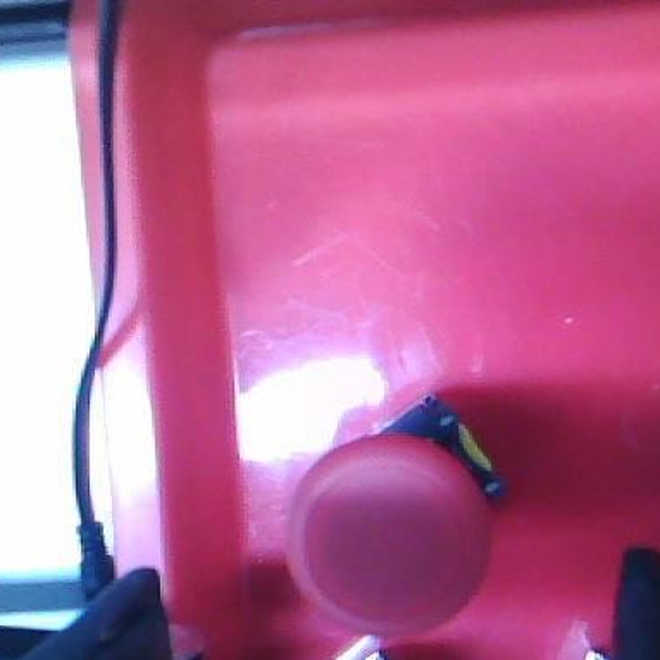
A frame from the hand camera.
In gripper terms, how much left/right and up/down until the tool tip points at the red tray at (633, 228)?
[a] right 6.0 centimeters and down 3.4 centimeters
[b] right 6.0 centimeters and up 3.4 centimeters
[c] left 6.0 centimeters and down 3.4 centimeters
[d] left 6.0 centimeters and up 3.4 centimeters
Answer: b
